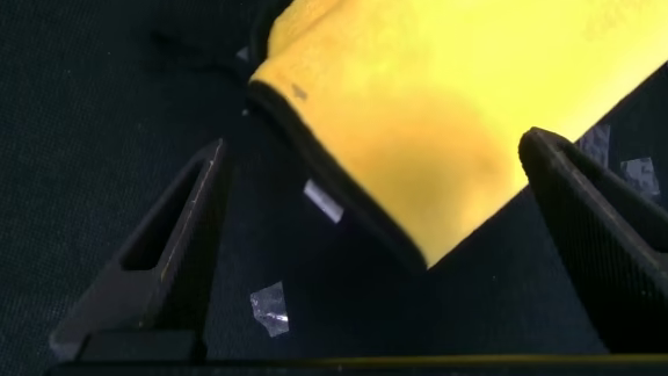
Operator: Between pixel 522,13 and pixel 95,294, which is further from where the shot was taken?
Robot: pixel 522,13
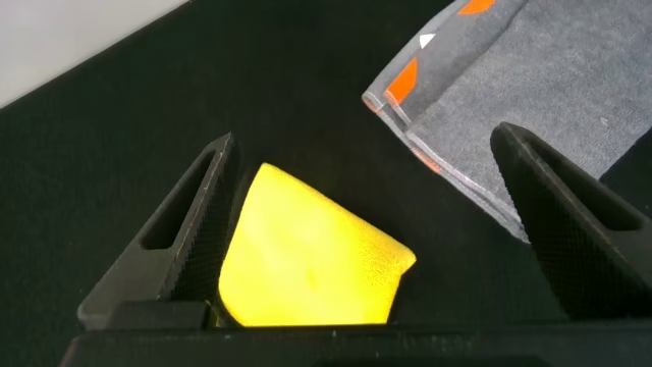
Operator: Between pixel 138,318 and pixel 91,238, which is further from where the shot was taken?
Robot: pixel 91,238
